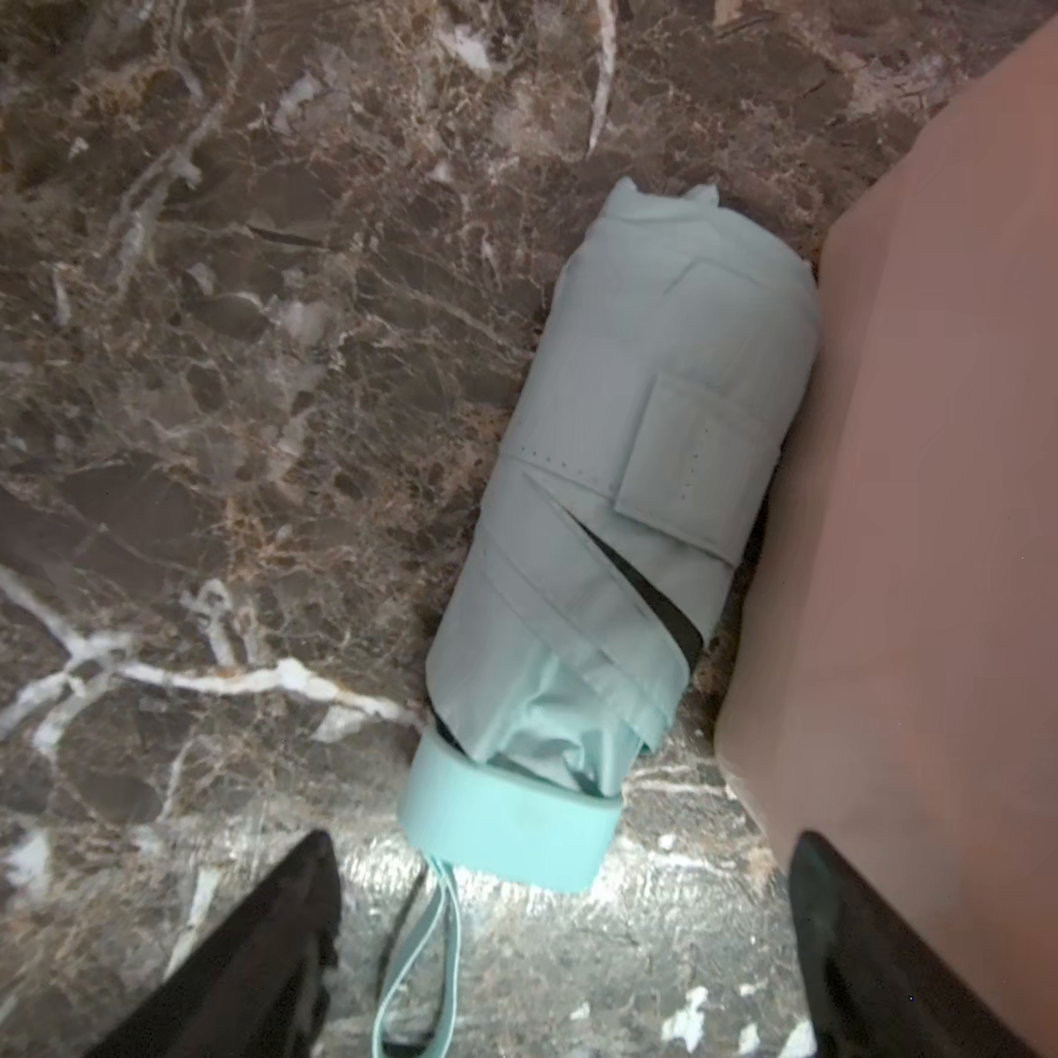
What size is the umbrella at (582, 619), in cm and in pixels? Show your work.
Physical size ≈ 19.8 cm
Edge pixels: (458, 974), (726, 208)
Size in pixels = √((726 - 458)² + (974 - 208)²) = 812 px
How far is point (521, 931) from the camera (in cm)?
16.9
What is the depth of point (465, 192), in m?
0.16
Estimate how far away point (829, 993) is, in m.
0.08
